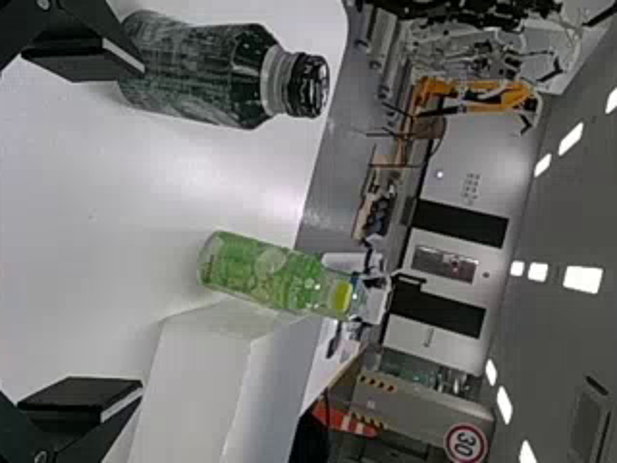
Is point (436,328) at less than 500 cm from the camera? Return a boolean.
Answer:
false
Which object lies further away from the lens, point (573,361) or the dark bottle seen at (199,68)?
Answer:
point (573,361)
how much behind point (74,232) is point (95,359)
[cm] Round it. Number only.
Answer:
4
Which of point (375,263) and point (195,215) is the camera farther from?
Answer:
point (375,263)
Can you tell how far point (263,301) is from the camera, in cm? Round it. Number only.
Answer:
41
Say how far the dark bottle seen at (199,68) is from point (263,301). [cm] Round it. Number only.
Answer:
23
